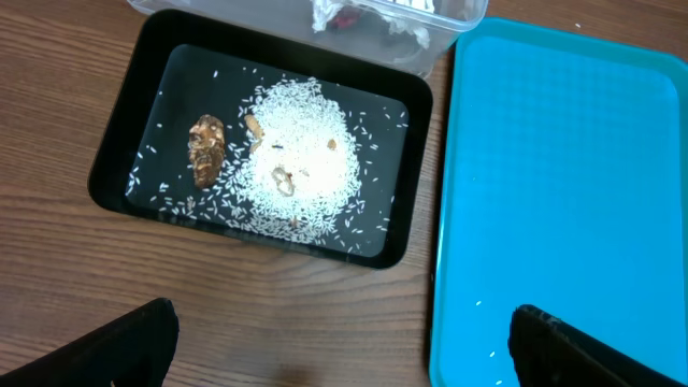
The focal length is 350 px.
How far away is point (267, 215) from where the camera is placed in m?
0.329

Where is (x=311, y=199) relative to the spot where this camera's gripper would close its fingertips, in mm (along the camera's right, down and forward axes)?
(-32, -29, 241)

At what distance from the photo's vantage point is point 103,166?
11.43 inches

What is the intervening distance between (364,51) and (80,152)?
0.955ft

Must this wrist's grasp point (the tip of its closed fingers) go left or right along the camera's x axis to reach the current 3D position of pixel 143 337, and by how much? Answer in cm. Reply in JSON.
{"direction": "left", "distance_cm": 4.6}

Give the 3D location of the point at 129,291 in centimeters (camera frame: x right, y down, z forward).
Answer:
(-19.1, 8.6, 30.6)

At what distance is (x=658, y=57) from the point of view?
1.337 feet

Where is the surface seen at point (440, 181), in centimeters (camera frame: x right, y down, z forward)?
(9.8, -1.4, 36.2)

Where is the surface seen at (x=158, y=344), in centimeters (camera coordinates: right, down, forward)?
(-4.7, 3.7, 8.6)

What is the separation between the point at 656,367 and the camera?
0.360 metres

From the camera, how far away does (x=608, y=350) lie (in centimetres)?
6.7

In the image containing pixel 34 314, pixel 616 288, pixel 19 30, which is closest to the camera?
pixel 34 314

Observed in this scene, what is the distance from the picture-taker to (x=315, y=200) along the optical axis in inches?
13.25

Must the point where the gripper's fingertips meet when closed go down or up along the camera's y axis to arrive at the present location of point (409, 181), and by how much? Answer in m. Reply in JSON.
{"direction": "up", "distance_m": 0.047}

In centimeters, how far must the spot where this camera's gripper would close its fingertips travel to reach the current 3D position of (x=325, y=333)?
24.9

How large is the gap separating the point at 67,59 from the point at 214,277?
251 mm

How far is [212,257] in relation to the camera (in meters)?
0.320

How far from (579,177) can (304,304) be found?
1.069ft

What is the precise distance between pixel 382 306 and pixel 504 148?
0.696 feet

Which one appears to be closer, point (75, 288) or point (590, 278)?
point (75, 288)

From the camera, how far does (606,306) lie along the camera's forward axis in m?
0.363

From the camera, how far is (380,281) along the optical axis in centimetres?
33.8

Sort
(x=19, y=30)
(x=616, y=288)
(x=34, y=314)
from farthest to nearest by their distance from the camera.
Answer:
(x=616, y=288) → (x=19, y=30) → (x=34, y=314)

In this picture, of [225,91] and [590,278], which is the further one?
[590,278]

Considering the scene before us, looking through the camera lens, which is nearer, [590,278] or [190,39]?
[190,39]

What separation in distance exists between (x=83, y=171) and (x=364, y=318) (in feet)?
0.962

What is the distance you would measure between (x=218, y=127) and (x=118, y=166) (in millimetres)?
92
